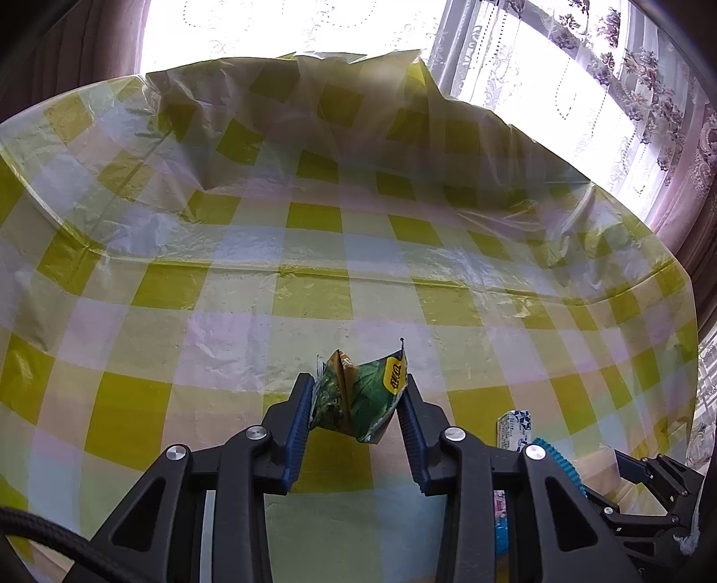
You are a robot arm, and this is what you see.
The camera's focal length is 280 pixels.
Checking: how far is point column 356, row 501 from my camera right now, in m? Approximately 0.114 metres.
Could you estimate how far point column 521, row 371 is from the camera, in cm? About 19.2 centimetres from the camera.
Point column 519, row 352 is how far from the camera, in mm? Close to 206 millimetres.
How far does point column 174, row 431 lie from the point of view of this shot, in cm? Around 11.5 centimetres.
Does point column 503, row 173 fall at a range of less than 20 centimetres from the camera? no
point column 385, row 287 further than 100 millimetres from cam yes
